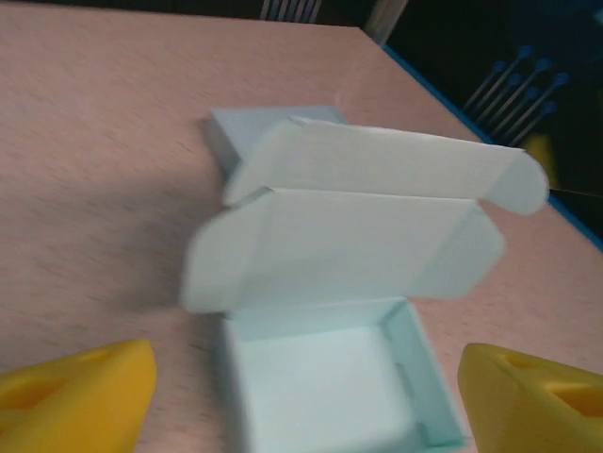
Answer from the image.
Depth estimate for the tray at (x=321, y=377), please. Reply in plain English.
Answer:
Seen from the camera, the tray at (x=321, y=377) lies at a depth of 27.2 centimetres.
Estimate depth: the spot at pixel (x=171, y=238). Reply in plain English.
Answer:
From the lens, the spot at pixel (x=171, y=238) is about 30.0 centimetres away.
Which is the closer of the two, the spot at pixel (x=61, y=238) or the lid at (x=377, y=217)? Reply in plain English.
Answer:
Weighing the spot at pixel (x=61, y=238) against the lid at (x=377, y=217) for camera distance, the nearer is the lid at (x=377, y=217).
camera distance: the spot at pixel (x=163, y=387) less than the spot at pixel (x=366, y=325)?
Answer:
yes
